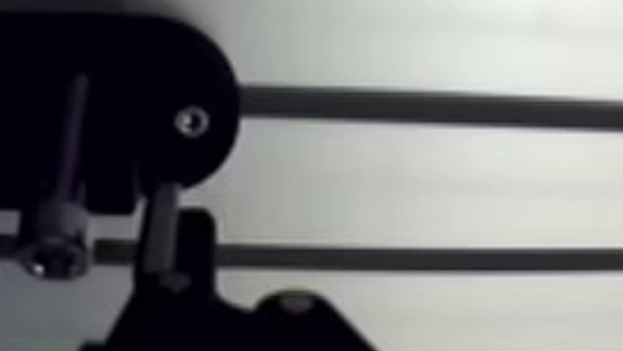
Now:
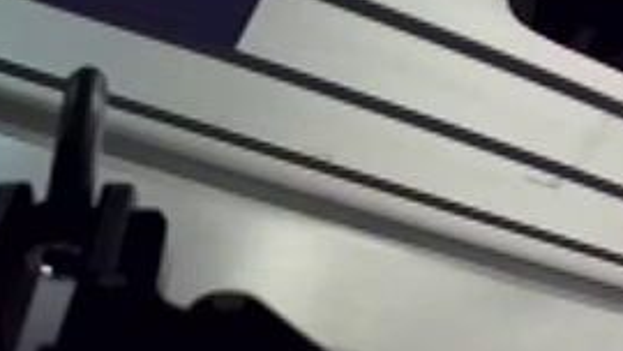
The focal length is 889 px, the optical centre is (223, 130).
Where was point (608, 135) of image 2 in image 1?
hidden
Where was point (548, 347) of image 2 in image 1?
out of view
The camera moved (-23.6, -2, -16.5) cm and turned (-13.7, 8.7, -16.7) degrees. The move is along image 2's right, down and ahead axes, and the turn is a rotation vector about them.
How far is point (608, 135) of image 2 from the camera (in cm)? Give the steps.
Same point in image 1: hidden, so can't triangulate
Depth by eye ≈ 41.8 cm
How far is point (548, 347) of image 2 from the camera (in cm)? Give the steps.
Same point in image 1: out of view, so can't triangulate
Depth by eye ≈ 54.1 cm
